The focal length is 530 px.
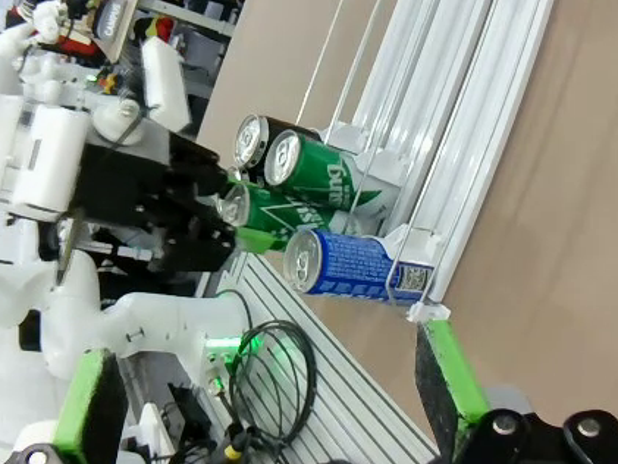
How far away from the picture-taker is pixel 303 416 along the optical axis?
854 millimetres

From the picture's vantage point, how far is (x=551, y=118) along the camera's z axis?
16.06 inches

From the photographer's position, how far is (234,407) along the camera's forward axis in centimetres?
102.5

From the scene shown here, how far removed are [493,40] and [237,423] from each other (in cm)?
76.7

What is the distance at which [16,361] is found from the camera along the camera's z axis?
1.989m

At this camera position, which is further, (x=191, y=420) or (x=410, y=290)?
(x=191, y=420)

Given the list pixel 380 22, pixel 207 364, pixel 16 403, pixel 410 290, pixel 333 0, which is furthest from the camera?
pixel 16 403

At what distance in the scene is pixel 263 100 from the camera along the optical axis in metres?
0.841

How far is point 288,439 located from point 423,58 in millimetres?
662

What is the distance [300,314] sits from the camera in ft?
3.014

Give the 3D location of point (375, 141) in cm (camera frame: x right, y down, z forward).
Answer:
(7.3, -10.0, 58.1)

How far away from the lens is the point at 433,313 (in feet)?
1.539

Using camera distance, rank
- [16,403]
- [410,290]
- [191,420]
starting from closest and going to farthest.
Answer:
[410,290], [191,420], [16,403]

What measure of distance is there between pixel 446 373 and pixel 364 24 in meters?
0.612

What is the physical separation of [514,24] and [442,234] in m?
0.208

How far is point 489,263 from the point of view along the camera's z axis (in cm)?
44.4

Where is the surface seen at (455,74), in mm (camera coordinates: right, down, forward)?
(145, -154, 495)

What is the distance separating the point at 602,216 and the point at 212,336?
786mm

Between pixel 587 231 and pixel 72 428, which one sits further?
pixel 587 231

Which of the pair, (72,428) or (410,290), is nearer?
(72,428)

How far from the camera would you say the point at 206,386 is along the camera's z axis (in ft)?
3.351

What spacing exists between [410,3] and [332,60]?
15.6 cm

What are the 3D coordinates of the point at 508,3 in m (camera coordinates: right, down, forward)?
(0.191, -0.215, 0.449)
